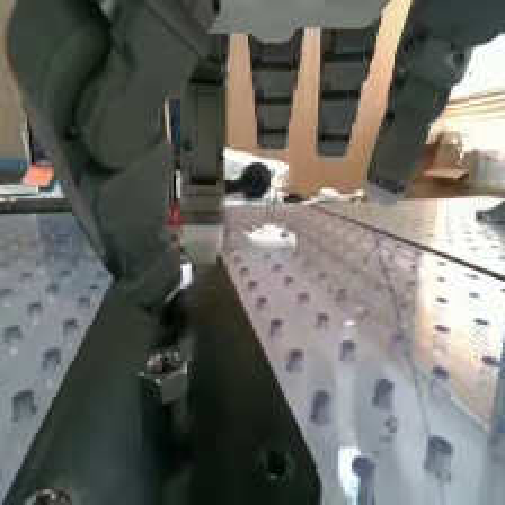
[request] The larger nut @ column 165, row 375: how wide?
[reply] Around 1.1 cm
